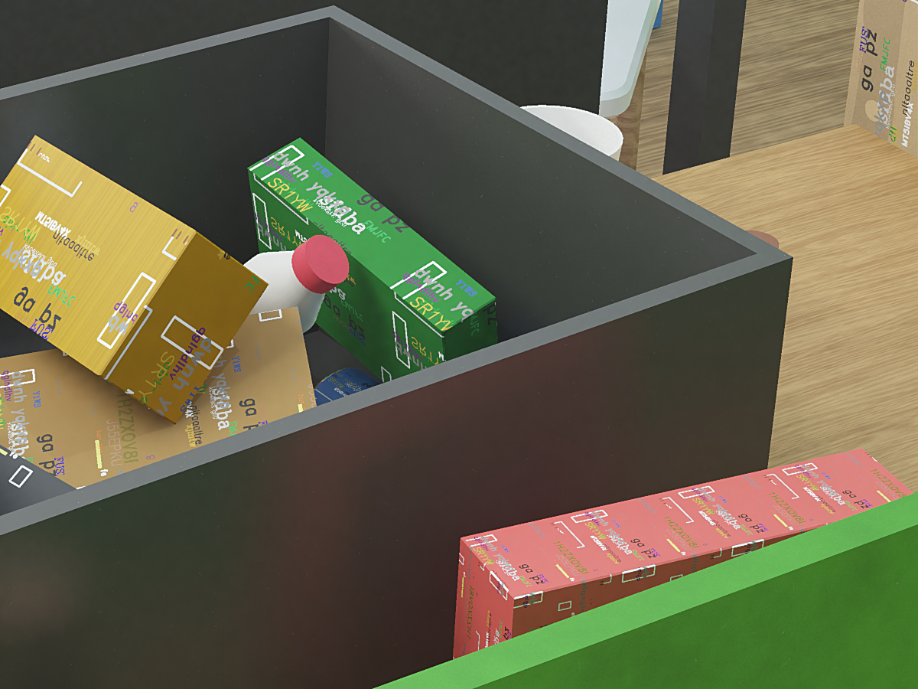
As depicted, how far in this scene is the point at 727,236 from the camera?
5.030 feet

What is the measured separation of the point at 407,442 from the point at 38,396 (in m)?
0.26

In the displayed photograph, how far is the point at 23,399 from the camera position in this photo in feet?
5.09

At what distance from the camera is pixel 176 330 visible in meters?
1.50

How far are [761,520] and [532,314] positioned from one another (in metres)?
0.32

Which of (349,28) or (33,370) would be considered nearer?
(33,370)

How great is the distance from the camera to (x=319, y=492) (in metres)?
1.36

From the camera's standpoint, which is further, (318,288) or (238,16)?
(238,16)

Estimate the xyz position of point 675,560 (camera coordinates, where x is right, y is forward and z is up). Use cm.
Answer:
(10.1, 136.5, -10.1)

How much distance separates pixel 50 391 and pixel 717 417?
0.35 m

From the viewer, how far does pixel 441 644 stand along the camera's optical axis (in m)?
1.46

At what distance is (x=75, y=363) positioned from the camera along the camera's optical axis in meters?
1.57

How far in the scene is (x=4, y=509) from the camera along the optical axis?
148.1cm

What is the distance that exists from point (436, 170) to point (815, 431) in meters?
0.29

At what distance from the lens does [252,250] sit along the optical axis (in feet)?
5.92

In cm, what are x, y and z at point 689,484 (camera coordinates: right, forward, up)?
(12.2, 153.9, -7.4)

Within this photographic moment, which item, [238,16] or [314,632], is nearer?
[314,632]
